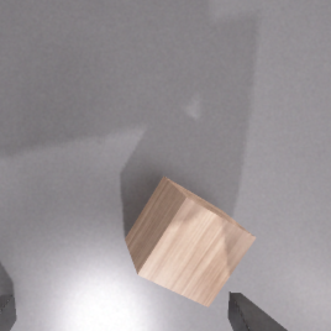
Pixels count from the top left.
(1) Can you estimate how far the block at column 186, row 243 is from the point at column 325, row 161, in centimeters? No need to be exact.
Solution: 10 cm
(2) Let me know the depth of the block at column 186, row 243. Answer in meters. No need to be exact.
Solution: 0.15 m
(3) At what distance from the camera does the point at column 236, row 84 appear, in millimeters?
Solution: 184 mm
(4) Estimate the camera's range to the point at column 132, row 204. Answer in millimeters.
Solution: 183 mm
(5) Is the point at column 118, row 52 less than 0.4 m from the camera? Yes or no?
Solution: yes
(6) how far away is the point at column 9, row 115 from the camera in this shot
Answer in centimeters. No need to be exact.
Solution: 16 cm
